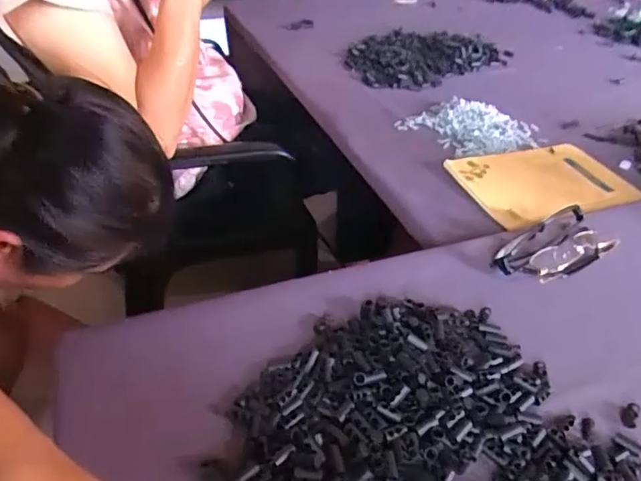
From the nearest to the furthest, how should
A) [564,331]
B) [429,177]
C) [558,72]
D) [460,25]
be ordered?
[564,331], [429,177], [558,72], [460,25]

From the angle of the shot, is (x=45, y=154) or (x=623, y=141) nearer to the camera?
(x=45, y=154)

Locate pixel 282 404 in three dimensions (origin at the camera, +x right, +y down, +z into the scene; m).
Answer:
(-0.027, 0.117, 0.379)

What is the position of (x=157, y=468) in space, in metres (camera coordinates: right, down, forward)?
(-0.106, 0.148, 0.345)

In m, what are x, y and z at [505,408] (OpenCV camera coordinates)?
(0.135, 0.123, 0.389)

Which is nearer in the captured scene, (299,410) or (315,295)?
(299,410)

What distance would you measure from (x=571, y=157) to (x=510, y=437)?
0.498 m

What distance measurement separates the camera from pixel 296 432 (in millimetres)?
362

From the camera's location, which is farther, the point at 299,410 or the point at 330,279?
the point at 330,279

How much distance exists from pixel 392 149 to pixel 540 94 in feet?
1.260

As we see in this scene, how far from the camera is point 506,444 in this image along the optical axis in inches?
14.56

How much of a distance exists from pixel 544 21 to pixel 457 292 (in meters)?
1.012

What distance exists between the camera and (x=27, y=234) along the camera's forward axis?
462mm

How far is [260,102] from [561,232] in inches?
28.97

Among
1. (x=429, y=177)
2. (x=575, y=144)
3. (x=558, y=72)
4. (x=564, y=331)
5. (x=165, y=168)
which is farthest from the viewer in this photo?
(x=558, y=72)

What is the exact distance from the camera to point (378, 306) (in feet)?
1.475

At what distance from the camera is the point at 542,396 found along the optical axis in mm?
403

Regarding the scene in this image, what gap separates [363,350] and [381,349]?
1.4 cm

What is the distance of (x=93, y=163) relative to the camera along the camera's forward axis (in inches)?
18.25

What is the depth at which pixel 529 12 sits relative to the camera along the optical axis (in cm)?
130.1

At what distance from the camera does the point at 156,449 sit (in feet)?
1.173

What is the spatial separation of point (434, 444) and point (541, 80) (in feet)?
2.757

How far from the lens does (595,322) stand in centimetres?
46.9
